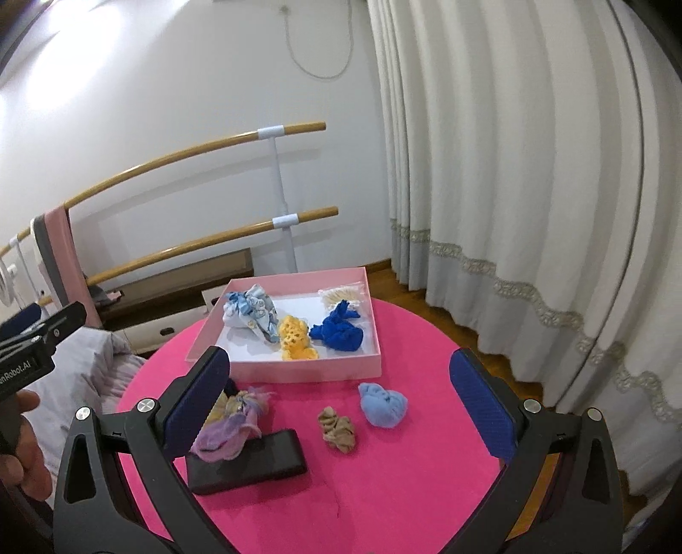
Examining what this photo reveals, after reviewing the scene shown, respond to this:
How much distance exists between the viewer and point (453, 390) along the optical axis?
0.301m

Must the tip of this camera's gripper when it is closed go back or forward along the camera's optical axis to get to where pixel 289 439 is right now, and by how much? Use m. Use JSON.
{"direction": "forward", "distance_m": 0.115}

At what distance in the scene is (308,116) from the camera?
1382mm

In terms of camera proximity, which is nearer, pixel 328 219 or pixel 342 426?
pixel 342 426

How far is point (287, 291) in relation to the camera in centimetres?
54.7

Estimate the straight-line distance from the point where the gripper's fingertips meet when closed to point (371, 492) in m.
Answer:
0.205

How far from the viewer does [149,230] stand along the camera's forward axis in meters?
1.307

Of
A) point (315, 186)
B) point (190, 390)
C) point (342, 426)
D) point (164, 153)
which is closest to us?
point (190, 390)

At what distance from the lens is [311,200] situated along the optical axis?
164.1 centimetres

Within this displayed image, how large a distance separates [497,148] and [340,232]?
117.6cm

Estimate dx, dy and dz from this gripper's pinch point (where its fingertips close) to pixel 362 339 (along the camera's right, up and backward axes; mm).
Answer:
(40, -70, -281)

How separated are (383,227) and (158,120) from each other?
1692mm

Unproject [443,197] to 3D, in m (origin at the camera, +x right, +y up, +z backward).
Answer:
(0.524, 0.372, -1.198)

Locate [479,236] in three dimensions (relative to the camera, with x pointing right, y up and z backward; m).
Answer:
(0.644, 0.166, -1.067)

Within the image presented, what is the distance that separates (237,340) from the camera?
1.420 ft

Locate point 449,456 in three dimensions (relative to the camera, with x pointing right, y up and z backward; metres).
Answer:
(0.125, -0.204, -0.221)

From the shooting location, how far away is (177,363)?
0.387 metres

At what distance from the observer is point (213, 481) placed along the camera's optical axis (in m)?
0.189

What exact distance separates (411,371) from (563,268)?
736 millimetres

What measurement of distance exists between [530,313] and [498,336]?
0.237 meters

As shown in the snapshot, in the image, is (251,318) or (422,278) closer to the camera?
(251,318)

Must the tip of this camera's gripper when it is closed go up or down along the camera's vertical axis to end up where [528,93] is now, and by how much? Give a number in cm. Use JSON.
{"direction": "up", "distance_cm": 64.3}

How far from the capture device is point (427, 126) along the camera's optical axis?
47.28 inches

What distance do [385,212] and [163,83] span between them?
1751 millimetres

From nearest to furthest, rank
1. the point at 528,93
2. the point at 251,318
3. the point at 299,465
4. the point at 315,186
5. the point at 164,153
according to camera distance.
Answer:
the point at 299,465 < the point at 251,318 < the point at 528,93 < the point at 164,153 < the point at 315,186

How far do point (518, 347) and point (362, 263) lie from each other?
1276 mm
